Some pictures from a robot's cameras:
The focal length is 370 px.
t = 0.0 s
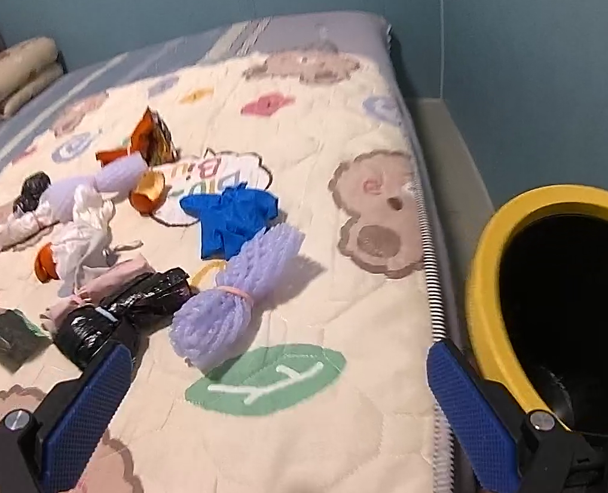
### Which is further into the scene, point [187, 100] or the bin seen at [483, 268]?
point [187, 100]

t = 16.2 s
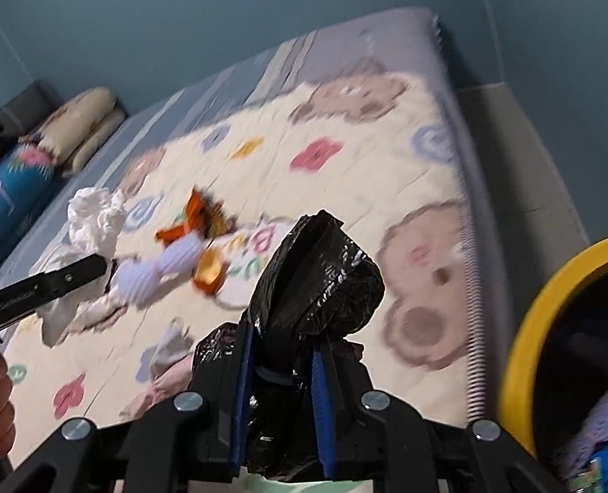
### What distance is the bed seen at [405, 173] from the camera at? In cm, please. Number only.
44.2

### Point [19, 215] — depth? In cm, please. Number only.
127.7

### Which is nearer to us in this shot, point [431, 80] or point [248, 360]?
point [248, 360]

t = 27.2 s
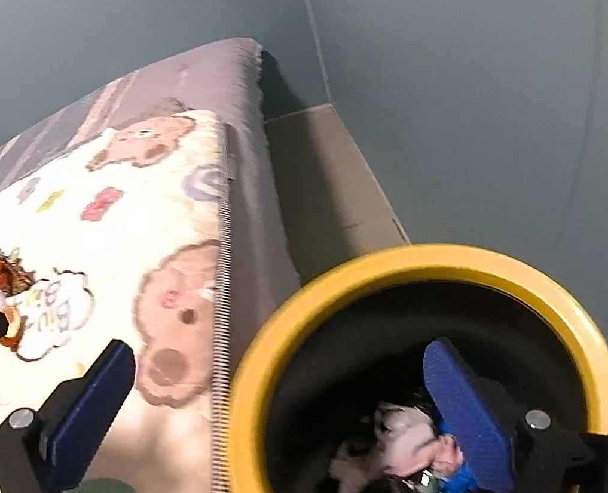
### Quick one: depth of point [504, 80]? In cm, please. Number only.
34.4

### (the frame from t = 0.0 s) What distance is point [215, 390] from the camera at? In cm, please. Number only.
23.1

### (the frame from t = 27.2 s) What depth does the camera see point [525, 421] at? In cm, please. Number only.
6.9

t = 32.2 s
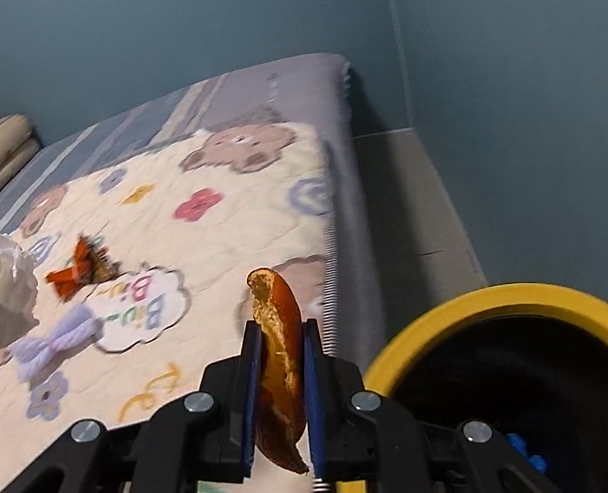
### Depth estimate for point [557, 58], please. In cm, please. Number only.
36.5

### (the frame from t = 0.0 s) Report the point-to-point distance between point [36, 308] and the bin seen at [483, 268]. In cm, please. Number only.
43.3

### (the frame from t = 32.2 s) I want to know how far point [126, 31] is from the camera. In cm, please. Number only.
140.4

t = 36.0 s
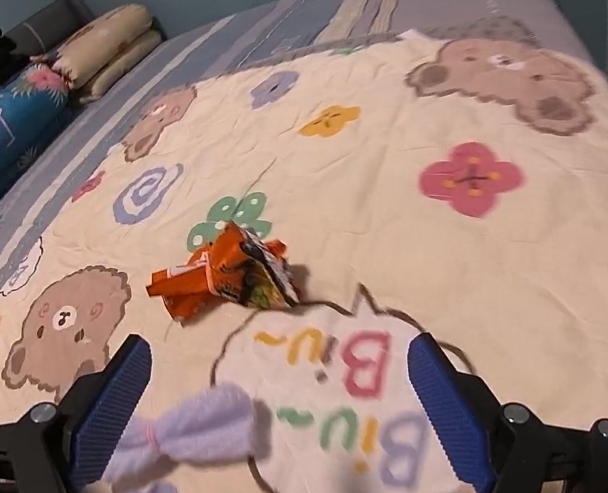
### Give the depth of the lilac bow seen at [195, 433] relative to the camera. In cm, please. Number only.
21.0

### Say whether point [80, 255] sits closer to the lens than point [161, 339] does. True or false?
False.

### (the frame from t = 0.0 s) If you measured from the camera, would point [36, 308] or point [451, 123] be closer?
point [36, 308]

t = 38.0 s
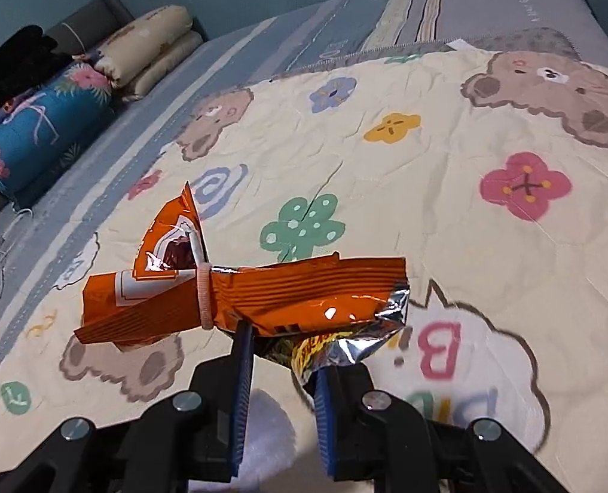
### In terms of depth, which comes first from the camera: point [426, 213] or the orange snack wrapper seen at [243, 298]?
orange snack wrapper seen at [243, 298]

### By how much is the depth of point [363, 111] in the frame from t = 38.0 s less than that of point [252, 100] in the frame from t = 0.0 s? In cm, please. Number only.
11.5

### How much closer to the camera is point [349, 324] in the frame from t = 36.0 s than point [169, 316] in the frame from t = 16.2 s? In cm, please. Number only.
21.7

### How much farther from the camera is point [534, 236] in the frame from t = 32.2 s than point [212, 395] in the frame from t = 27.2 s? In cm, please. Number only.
30.7

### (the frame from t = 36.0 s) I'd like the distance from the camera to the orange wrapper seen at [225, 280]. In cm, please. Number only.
26.8

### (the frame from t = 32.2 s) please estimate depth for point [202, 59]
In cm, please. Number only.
152.3

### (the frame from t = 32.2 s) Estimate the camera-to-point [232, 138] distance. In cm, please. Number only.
70.5

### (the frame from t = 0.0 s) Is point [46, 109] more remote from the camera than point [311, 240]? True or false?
True.

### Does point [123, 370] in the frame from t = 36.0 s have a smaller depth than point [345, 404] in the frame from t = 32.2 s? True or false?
False.

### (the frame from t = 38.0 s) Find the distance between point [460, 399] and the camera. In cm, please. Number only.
21.1

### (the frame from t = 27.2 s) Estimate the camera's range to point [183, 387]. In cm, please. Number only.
27.8

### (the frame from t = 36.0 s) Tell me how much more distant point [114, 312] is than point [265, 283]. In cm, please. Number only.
8.0

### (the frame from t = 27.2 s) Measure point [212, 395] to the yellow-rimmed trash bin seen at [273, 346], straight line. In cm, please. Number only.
7.2

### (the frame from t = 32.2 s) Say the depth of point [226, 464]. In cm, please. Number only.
6.2

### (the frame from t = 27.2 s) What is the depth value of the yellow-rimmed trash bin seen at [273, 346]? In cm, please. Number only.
25.9

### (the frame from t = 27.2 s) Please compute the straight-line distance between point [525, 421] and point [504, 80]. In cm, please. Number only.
40.0

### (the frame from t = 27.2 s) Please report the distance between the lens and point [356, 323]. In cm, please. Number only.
29.7

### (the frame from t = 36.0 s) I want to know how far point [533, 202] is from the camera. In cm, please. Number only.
23.6

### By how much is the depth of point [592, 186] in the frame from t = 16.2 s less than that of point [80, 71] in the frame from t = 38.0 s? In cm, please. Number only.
48.2

